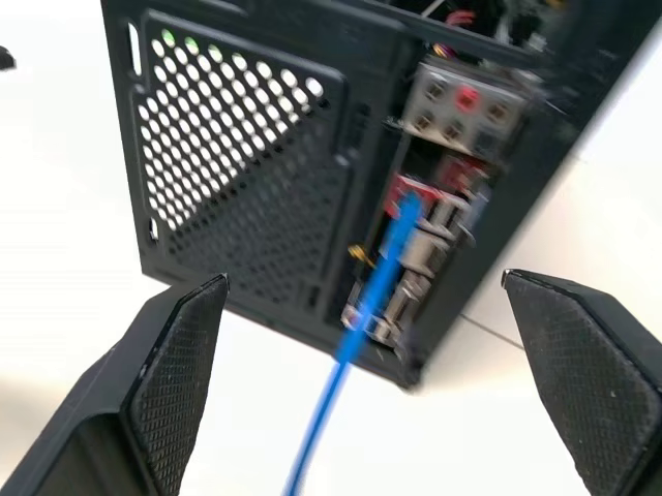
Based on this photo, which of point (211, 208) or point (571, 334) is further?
point (211, 208)

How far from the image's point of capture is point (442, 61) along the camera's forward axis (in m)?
0.139

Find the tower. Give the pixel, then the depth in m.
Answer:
(260,156), 0.184 m

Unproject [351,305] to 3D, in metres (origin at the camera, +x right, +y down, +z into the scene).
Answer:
(0.014, 0.032, 0.225)

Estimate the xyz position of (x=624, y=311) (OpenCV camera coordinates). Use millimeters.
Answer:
(54, 12, 73)

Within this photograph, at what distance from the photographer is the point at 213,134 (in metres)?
0.184

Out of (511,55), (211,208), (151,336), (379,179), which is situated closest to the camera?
(151,336)

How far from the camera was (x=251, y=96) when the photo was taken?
0.547 ft

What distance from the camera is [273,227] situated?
207 mm

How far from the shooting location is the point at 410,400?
9.66 inches

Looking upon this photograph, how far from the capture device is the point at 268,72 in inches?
6.25

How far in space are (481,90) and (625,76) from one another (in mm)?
41

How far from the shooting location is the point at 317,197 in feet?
0.615

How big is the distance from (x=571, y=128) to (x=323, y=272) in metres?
0.127

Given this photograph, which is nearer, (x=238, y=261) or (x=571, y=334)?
(x=571, y=334)

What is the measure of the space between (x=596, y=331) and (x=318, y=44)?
127mm

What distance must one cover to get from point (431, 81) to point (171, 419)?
0.130 meters

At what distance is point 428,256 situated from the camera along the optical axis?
0.188 m
